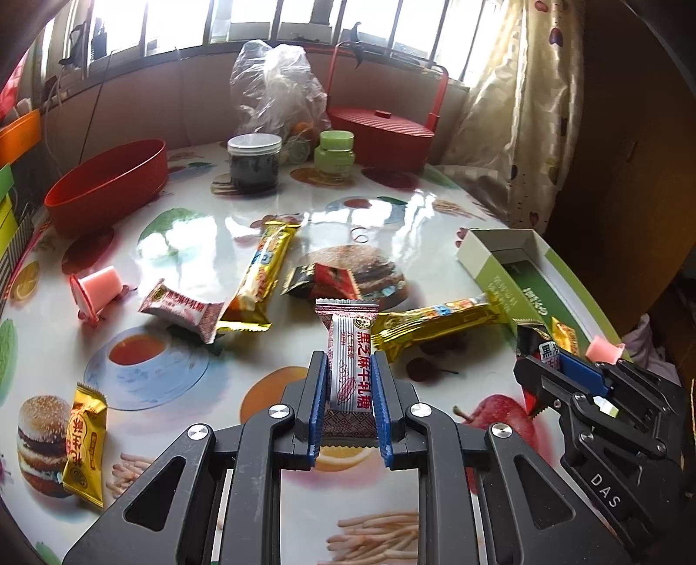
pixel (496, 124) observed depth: 58.7 cm
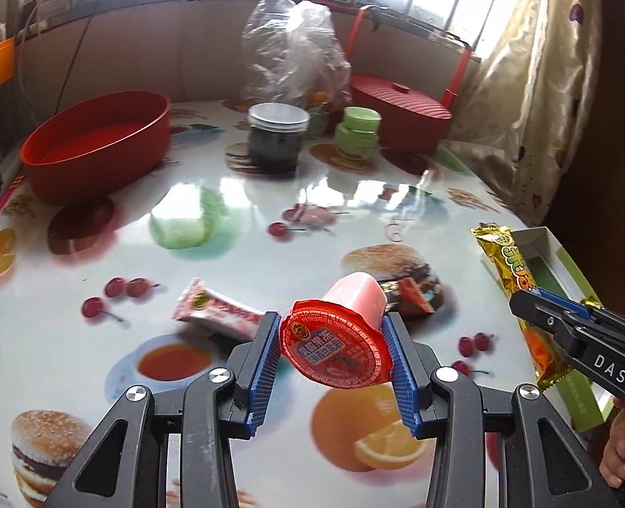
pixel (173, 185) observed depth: 27.1 cm
